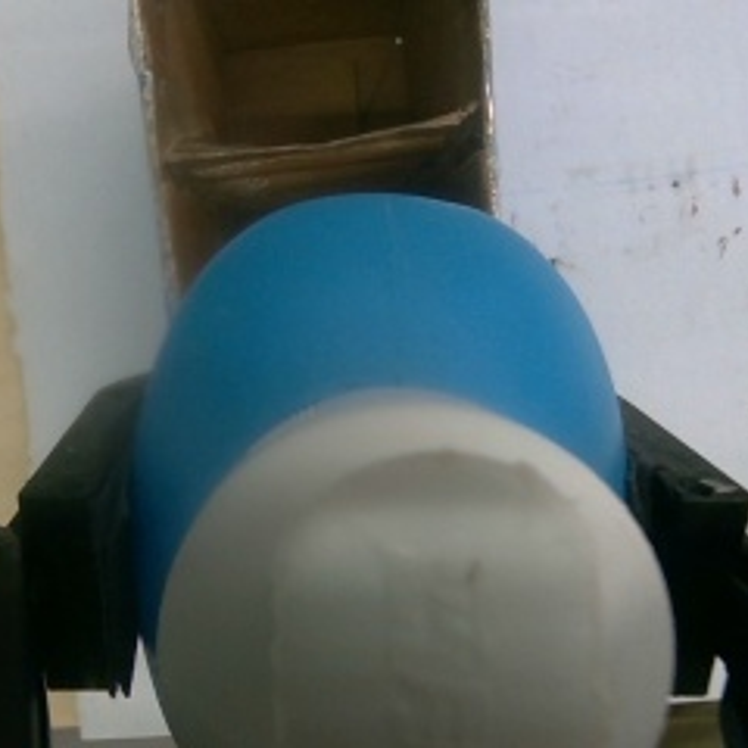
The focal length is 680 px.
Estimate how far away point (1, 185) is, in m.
0.39
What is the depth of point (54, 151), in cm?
38.5
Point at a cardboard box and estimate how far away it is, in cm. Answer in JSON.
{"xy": [319, 98], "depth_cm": 36.0}
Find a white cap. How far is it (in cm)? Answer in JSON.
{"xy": [419, 599], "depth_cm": 5.4}
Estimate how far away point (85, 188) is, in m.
0.39
